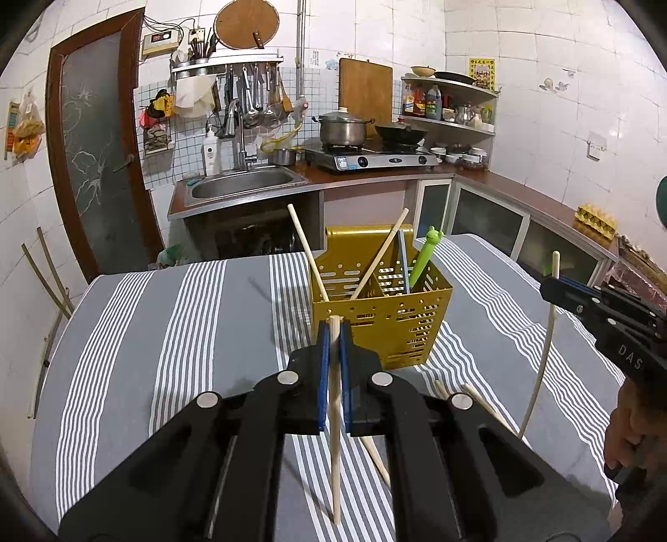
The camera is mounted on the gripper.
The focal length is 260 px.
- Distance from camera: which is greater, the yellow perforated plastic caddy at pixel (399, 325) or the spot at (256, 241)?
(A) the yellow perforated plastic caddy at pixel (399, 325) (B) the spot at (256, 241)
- B
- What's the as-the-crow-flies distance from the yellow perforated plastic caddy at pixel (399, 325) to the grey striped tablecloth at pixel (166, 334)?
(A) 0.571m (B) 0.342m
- B
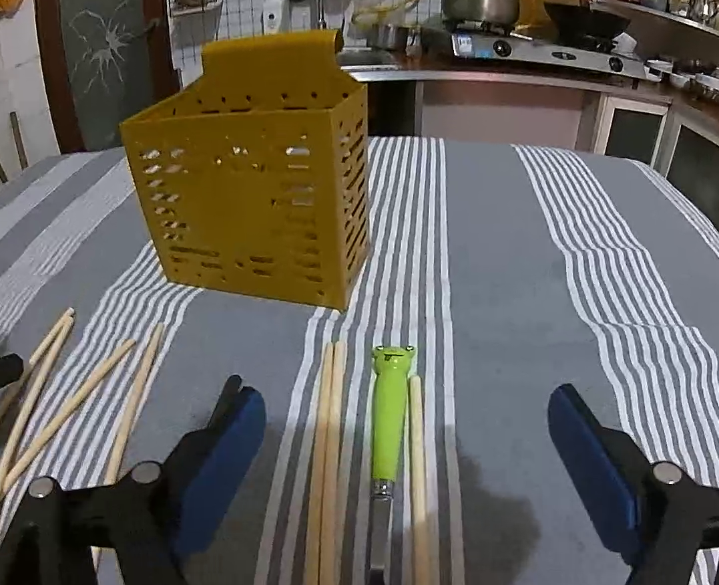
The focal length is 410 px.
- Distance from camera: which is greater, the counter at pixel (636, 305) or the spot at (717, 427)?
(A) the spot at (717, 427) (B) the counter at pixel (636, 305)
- B
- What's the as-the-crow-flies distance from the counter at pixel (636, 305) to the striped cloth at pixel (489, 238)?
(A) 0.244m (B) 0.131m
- B
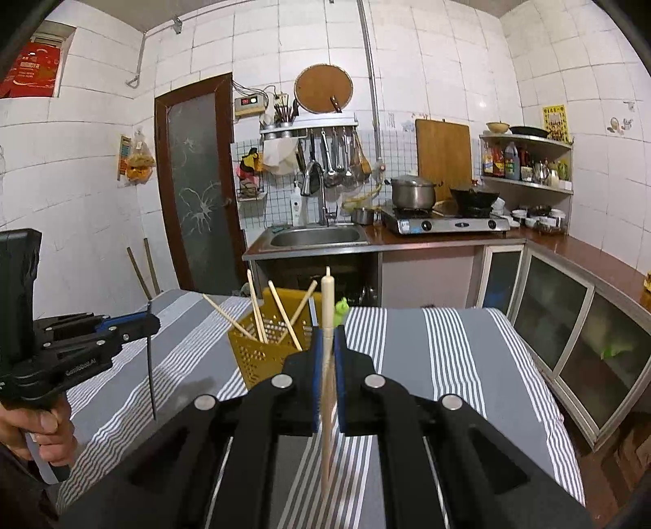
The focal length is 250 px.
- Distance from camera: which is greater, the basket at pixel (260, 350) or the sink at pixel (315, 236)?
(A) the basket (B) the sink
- B
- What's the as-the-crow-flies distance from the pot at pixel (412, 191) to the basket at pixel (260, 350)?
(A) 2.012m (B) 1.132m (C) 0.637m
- B
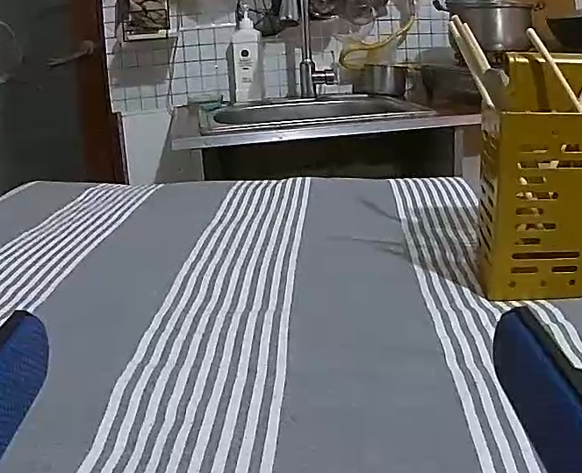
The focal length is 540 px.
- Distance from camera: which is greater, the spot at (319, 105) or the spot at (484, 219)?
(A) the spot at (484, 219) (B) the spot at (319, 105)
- B
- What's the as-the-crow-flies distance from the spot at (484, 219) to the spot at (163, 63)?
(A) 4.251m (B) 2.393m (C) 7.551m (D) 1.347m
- D
